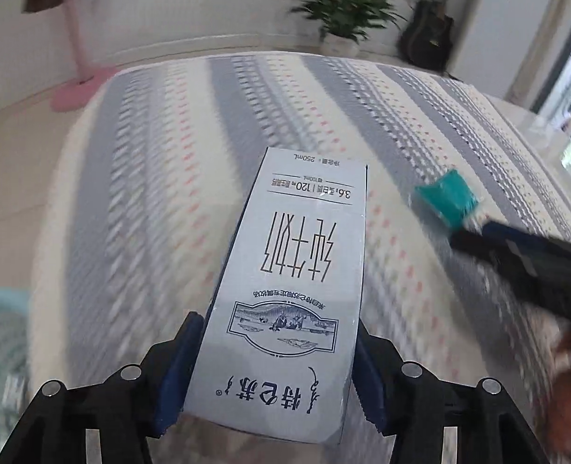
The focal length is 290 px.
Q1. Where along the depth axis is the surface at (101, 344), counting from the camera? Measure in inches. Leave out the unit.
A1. 4.7

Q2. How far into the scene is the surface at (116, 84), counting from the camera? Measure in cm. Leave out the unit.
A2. 25.4

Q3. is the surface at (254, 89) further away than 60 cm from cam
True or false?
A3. False

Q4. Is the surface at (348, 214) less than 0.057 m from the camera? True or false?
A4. False

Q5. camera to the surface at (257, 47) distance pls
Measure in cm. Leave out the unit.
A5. 131.9

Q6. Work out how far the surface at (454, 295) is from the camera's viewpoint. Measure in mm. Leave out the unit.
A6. 171

